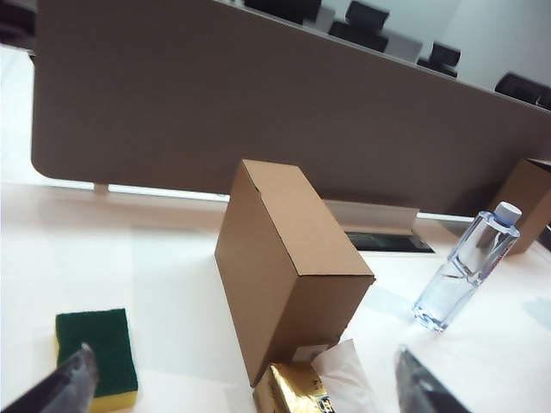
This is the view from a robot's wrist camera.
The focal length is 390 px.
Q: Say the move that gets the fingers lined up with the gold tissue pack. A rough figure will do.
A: Right 14 millimeters, then down 269 millimeters.
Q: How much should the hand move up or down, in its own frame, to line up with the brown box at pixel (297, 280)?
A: Down 158 millimeters.
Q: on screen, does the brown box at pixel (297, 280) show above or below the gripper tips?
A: Above.
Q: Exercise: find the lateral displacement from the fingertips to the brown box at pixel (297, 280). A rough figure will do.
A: Right 21 millimeters.
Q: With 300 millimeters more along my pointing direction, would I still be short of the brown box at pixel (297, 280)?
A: No.
